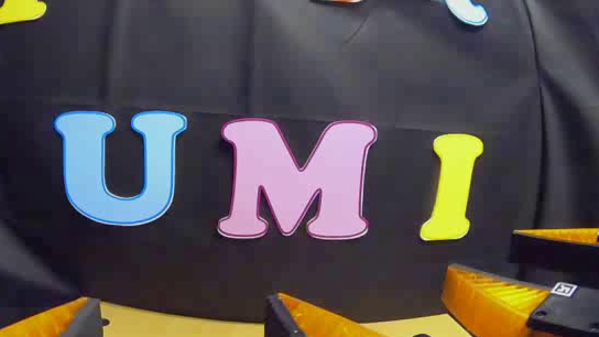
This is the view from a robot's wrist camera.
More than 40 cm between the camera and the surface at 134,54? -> yes
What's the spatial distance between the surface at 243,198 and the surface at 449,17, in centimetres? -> Looks like 81.0 cm.
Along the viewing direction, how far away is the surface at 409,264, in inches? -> 35.9 in or so.
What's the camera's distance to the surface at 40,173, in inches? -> About 28.4 in.
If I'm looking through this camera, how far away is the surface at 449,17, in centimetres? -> It's roughly 87.5 cm from the lens.
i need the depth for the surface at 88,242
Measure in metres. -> It's 0.778 m away.
